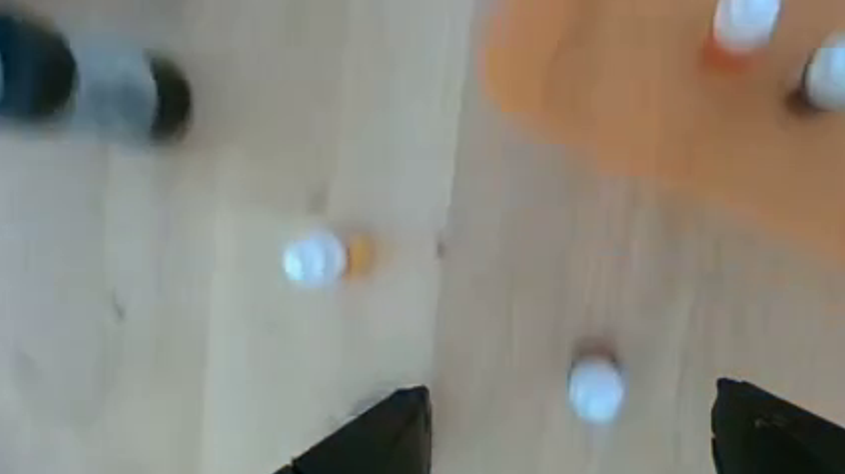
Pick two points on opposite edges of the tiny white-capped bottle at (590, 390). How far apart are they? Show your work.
Real size ~ 2.0 cm
Opposite edges: (568, 390), (626, 390)
Apparent size = 626 - 568 = 58 px
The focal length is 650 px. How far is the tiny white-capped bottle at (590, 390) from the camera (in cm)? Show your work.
Distance from the camera = focal length * real size / apparent size = 650 * 2.0 / 58 = 22.4 cm
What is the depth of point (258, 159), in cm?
25.1
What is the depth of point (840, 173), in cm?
22.5
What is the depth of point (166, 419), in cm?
27.2
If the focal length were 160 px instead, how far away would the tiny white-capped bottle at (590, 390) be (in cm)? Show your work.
Distance from the camera = focal length * real size / apparent size = 160 * 2.0 / 58 = 5.5 cm
